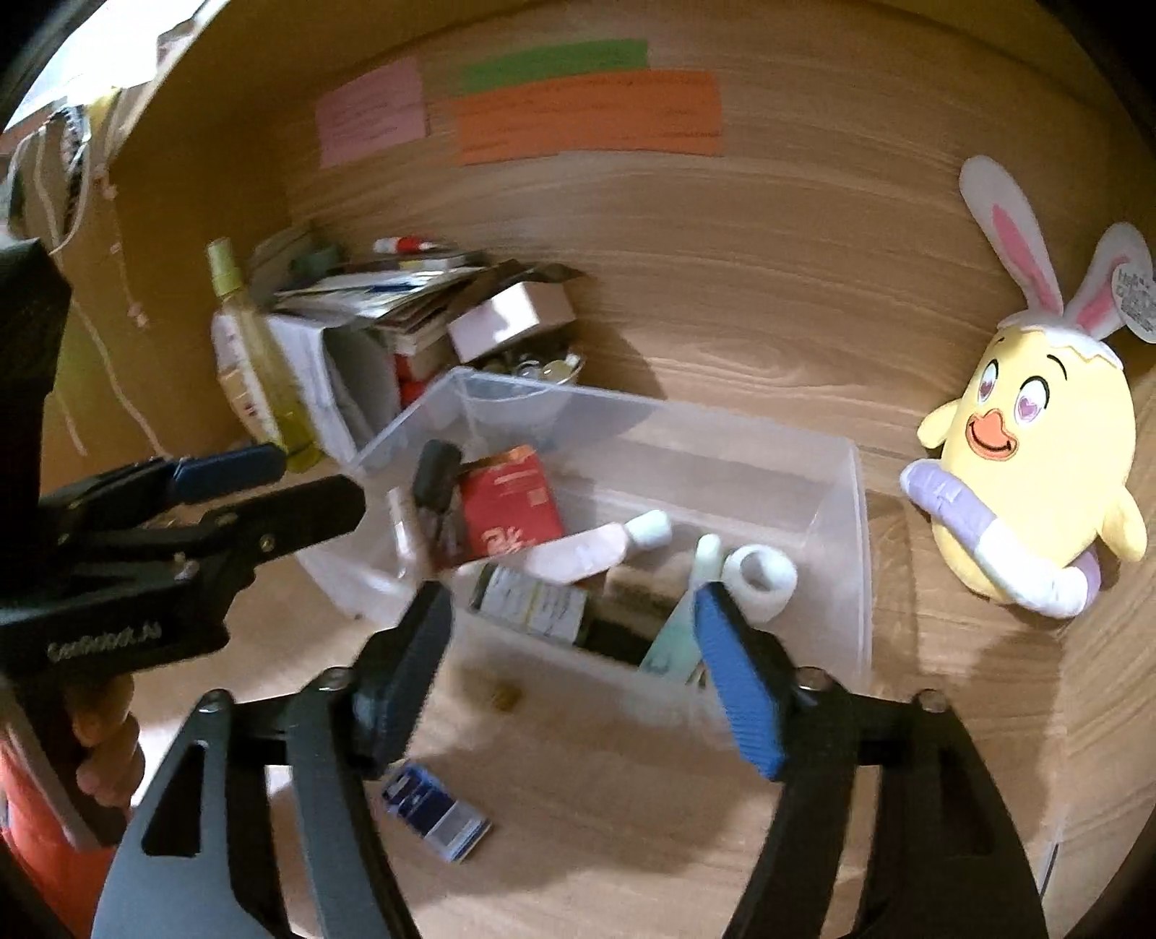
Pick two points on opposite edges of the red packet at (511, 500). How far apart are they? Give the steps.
Actual span ≈ 5.5 cm
Endpoints: (464, 517), (549, 488)
Apparent span = √((549 - 464)² + (517 - 488)²) = 90 px
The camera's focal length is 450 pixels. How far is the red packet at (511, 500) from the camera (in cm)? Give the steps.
Depth = focal length × actual span / apparent span = 450 × 5.5 / 90 = 27.5 cm
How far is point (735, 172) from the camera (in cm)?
23.1
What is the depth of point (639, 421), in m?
0.258
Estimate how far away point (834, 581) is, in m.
0.183
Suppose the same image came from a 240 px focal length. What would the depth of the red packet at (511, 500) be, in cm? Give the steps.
Depth = focal length × actual span / apparent span = 240 × 5.5 / 90 = 14.7 cm
